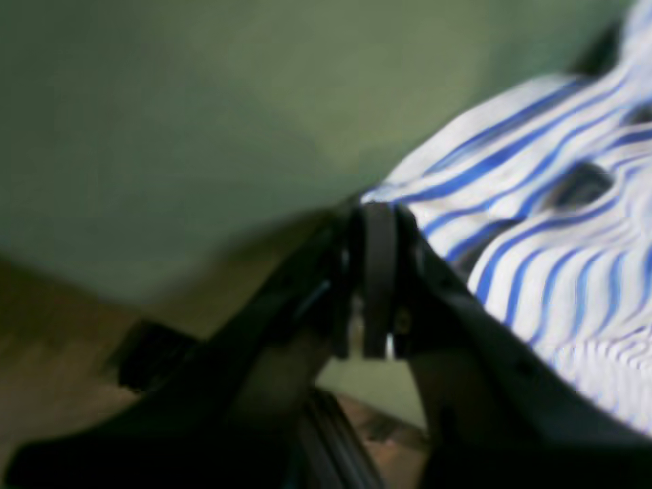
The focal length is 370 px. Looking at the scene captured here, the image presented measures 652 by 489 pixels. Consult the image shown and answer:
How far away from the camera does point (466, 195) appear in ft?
0.44

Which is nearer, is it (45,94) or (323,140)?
(45,94)

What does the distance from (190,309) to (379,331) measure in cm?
5.6

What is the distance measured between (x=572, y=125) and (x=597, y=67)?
0.094ft

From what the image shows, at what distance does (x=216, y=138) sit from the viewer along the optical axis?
0.10 metres

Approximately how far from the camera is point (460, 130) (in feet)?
0.41

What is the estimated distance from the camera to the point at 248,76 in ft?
0.31

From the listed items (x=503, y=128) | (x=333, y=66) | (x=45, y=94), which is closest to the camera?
(x=45, y=94)

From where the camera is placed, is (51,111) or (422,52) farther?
(422,52)

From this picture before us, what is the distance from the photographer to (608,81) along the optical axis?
0.14m

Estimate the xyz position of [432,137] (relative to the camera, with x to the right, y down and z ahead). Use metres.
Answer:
(0.037, -0.036, 0.123)

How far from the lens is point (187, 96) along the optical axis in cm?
9.2

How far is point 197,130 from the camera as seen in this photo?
96 mm

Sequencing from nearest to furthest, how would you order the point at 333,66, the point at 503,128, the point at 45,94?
1. the point at 45,94
2. the point at 333,66
3. the point at 503,128

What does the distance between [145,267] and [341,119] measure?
0.07 metres

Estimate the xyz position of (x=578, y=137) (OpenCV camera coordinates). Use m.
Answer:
(0.102, -0.043, 0.138)

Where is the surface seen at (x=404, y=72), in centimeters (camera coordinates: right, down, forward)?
(2.4, -5.2, 11.0)

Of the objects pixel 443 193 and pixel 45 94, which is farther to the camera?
pixel 443 193

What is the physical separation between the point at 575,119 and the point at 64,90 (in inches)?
6.50

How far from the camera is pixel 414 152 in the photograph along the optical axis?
122 millimetres

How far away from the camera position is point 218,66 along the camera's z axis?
9.2cm

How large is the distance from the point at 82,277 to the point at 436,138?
0.362 feet

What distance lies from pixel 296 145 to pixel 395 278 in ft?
0.15
